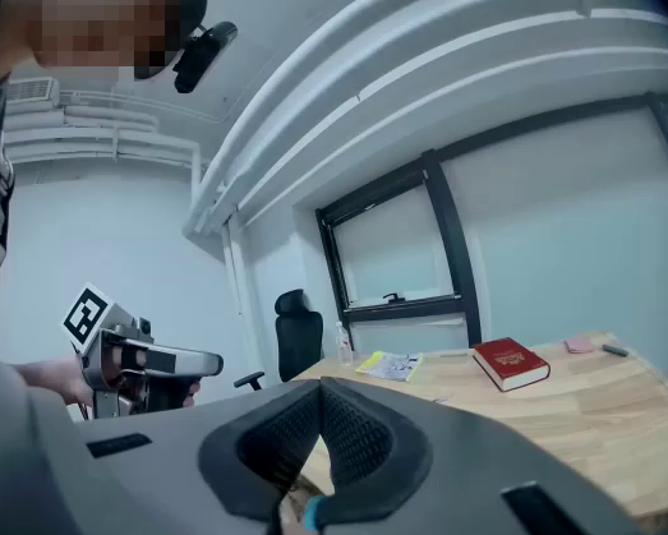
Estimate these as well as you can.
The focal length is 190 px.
nearer the camera? the point at column 339, row 330 or the point at column 446, row 345
Reply in plain English. -> In the comparison between the point at column 339, row 330 and the point at column 446, row 345, the closer to the camera is the point at column 339, row 330.
Camera distance of the point at column 179, row 336? Reply in plain English. -> The photo places the point at column 179, row 336 at a depth of 1.276 meters.
Based on this photo, what's the distance between the point at column 179, row 336 and the point at column 339, row 330? Reply in plain English. -> The point at column 179, row 336 and the point at column 339, row 330 sit about 1.396 meters from each other.
The point at column 299, row 451 and the point at column 346, row 189: which of them is farther from the lens? Reply in plain English. -> Between the point at column 299, row 451 and the point at column 346, row 189, the one lying at greater depth is the point at column 346, row 189.
